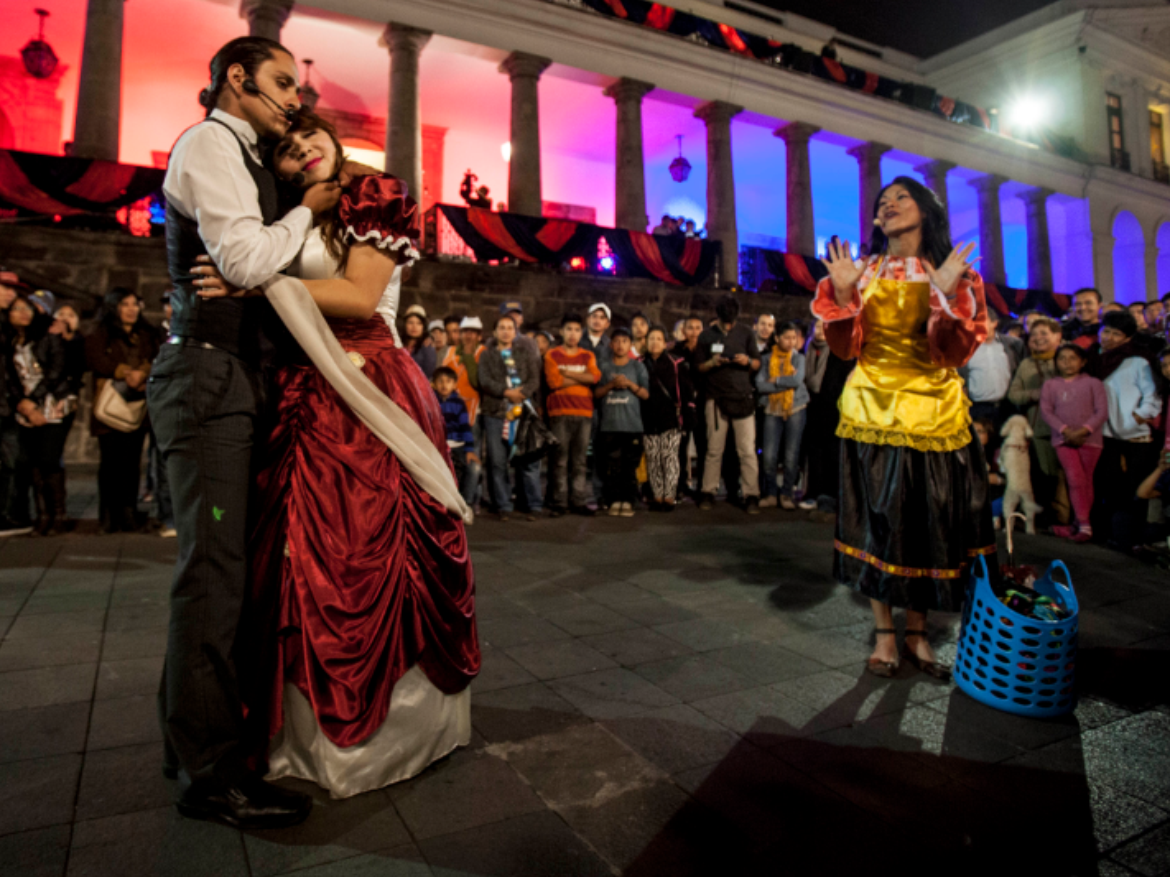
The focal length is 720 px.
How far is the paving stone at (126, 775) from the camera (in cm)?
207.2
